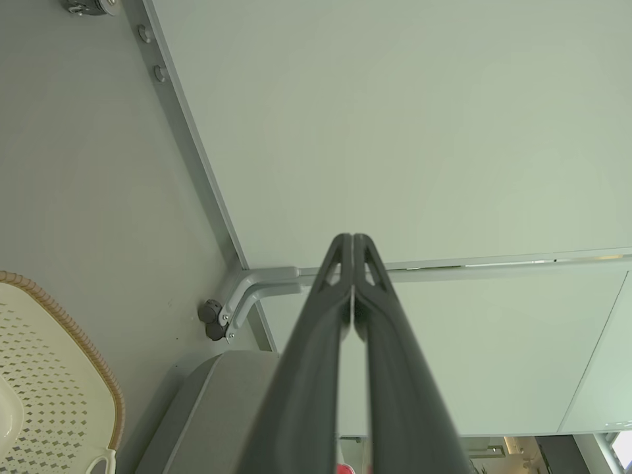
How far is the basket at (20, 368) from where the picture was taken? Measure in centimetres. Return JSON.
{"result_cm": 42.9}

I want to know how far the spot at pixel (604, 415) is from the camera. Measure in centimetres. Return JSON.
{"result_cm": 125.3}

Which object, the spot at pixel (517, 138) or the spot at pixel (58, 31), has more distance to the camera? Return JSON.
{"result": "spot at pixel (517, 138)"}

